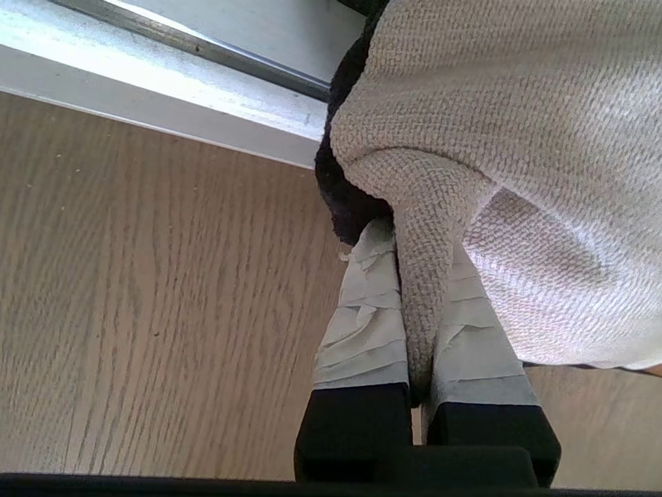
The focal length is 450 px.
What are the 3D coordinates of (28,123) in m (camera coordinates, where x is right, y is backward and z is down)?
(-0.141, -0.221, -0.058)

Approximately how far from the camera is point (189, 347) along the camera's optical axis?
0.941 feet

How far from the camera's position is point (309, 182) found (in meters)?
0.302

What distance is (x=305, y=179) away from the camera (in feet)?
0.982

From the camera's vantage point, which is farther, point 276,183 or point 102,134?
point 276,183

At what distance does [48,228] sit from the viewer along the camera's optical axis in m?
0.235

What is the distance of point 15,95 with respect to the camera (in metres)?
0.216

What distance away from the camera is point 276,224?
297mm

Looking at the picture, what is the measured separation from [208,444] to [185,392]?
46mm

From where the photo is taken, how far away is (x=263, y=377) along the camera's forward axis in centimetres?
31.9

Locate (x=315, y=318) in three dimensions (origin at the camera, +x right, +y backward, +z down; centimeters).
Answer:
(-1.1, -33.0, 5.1)

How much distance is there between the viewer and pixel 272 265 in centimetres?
30.2

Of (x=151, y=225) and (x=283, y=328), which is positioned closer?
(x=151, y=225)

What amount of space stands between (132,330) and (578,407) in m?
0.574

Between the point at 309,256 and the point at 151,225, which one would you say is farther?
the point at 309,256

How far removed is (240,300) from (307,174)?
0.093 meters

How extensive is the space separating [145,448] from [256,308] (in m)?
0.108
